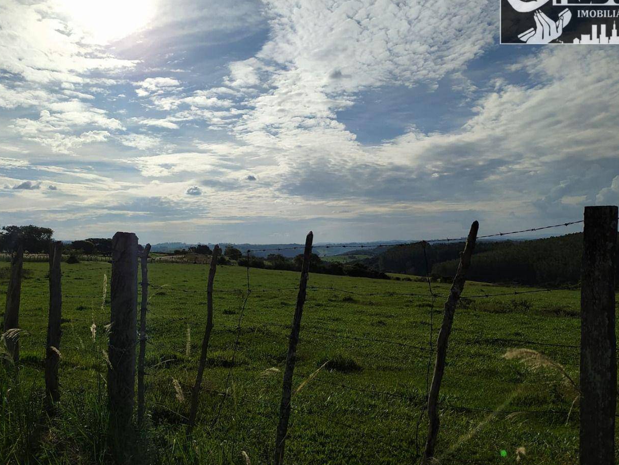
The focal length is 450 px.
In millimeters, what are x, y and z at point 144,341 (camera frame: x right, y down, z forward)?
(-2166, 1435, 5810)

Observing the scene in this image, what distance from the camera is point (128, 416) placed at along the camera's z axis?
5.20m

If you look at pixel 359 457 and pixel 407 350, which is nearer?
pixel 359 457

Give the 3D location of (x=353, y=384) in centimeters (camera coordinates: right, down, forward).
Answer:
(97, 340, 1005)

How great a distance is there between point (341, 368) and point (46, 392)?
689cm

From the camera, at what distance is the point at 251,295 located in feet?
88.4

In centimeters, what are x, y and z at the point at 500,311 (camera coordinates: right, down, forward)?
(997, 417, 2360)

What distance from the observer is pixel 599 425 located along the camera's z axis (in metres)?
3.66

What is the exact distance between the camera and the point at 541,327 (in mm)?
19031

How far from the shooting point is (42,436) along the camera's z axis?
5069 mm

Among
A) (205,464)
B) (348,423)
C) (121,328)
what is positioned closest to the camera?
(205,464)

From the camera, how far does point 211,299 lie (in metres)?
6.15

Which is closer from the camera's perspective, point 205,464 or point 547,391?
point 205,464

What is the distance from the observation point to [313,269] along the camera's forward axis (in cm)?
4029

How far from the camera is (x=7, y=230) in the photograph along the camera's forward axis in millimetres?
61330

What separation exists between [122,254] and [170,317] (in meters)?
13.7

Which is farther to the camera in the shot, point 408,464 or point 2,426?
point 408,464

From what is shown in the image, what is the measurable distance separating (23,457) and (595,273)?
5902mm

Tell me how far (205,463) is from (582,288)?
154 inches

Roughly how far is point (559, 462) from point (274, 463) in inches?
152

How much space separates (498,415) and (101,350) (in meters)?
7.28

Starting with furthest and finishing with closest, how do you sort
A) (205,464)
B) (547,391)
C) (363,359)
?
(363,359) > (547,391) > (205,464)

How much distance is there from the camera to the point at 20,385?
538 centimetres
